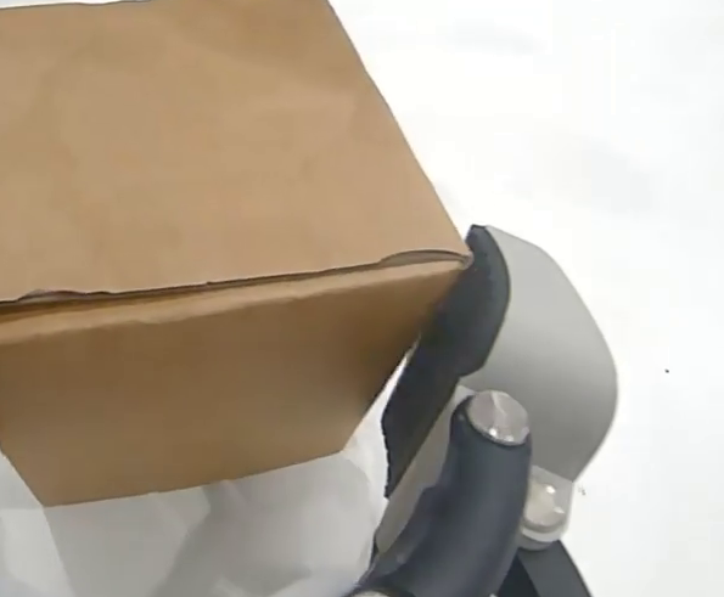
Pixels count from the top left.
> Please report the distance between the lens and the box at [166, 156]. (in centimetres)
8.8
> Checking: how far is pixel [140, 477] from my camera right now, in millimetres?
132
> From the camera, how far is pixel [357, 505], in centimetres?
15.6
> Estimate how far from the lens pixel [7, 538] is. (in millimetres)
129
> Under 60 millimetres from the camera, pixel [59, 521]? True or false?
False.
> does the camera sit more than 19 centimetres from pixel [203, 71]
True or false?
False.
